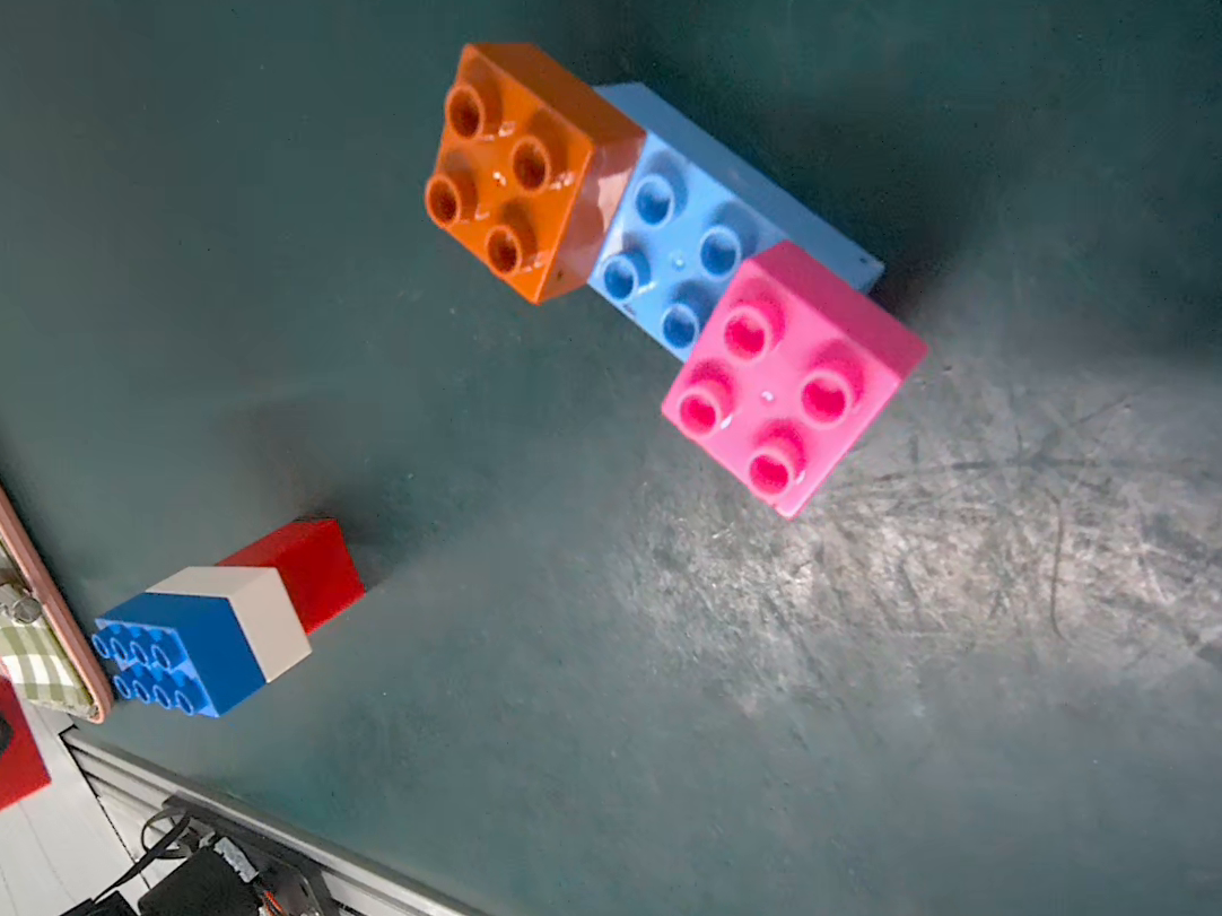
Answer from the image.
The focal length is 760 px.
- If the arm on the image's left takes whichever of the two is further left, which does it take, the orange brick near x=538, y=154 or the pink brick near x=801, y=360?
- The orange brick
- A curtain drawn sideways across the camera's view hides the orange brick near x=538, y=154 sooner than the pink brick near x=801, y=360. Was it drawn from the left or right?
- Left
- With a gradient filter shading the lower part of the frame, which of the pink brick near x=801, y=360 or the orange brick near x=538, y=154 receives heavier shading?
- The pink brick
